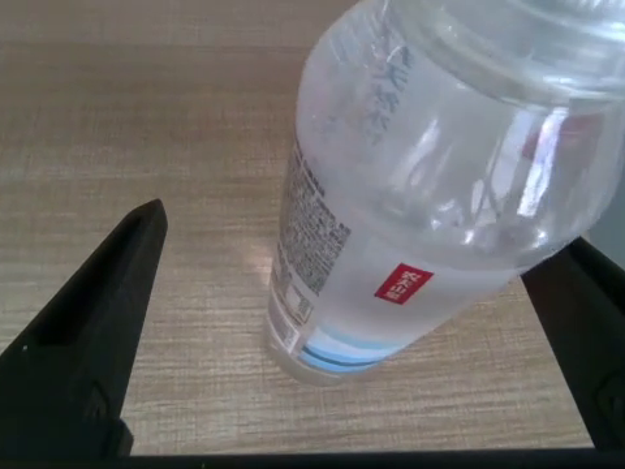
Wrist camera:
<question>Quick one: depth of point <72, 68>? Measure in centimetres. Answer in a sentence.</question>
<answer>The camera is 28.7 centimeters from point <72, 68>.</answer>
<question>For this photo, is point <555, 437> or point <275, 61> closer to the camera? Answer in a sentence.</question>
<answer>Point <555, 437> is closest.</answer>
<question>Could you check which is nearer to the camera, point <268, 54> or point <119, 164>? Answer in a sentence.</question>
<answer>That's point <119, 164>.</answer>
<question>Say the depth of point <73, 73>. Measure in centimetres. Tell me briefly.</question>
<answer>Approximately 28.5 centimeters.</answer>
